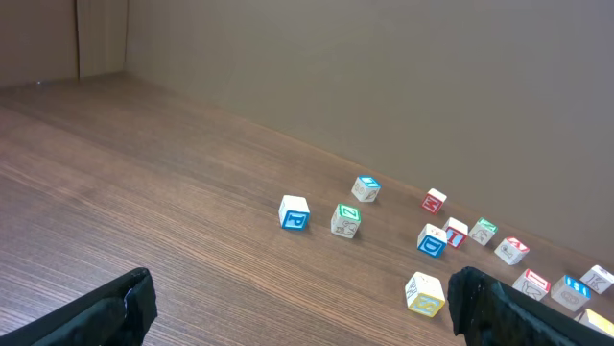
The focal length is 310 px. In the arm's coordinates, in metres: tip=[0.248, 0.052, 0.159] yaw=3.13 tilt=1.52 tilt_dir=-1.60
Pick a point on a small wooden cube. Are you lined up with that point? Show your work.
Small wooden cube: pixel (425, 297)
Going straight down, the gripper lands: below the picture
Gap right in the picture ≈ 0.183 m
Gap up in the picture ≈ 0.158 m
Picture right, in the arm's axes = (cos(yaw), sin(yaw)) = (cos(3.13), sin(3.13)) = (-1.000, 0.012)
Picture up, in the arm's axes = (-sin(yaw), cos(yaw)) = (-0.012, -1.000)
Move = gap right · picture right + gap up · picture up = 0.183 · (-1.000, 0.012) + 0.158 · (-0.012, -1.000) = (-0.185, -0.156) m
Target = tip + move = (0.248, 0.052) + (-0.185, -0.156) = (0.063, -0.104) m
Length of the move = √((-0.185)² + (-0.156)²) = 0.242 m
Lined up (within 0.02 m)? 0.242 ≥ 0.02, so no
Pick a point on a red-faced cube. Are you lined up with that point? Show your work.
Red-faced cube: pixel (455, 229)
Going straight down, the gripper lands: below the picture
Gap right in the picture ≈ 0.285 m
Gap up in the picture ≈ 0.302 m
Picture right, in the arm's axes = (cos(yaw), sin(yaw)) = (cos(3.13), sin(3.13)) = (-1.000, 0.012)
Picture up, in the arm's axes = (-sin(yaw), cos(yaw)) = (-0.012, -1.000)
Move = gap right · picture right + gap up · picture up = 0.285 · (-1.000, 0.012) + 0.302 · (-0.012, -1.000) = (-0.289, -0.299) m
Target = tip + move = (0.248, 0.052) + (-0.289, -0.299) = (-0.041, -0.247) m
Length of the move = √((-0.289)² + (-0.299)²) = 0.416 m
Lined up (within 0.02 m)? 0.416 ≥ 0.02, so no
